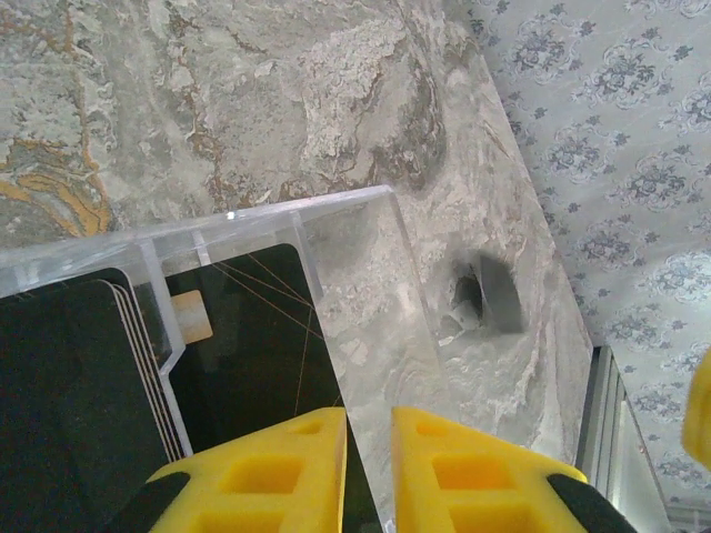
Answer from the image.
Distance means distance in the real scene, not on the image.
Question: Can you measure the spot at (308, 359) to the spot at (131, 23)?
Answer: 5.0 inches

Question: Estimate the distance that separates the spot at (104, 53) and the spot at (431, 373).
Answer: 7.8 inches

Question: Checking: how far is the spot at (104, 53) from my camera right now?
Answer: 5.2 inches

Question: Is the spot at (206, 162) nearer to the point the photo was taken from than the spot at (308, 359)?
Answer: No

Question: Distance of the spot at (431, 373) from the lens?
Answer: 9.2 inches

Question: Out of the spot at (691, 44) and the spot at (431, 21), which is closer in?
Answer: The spot at (431, 21)

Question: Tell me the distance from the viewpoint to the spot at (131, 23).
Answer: 5.6 inches

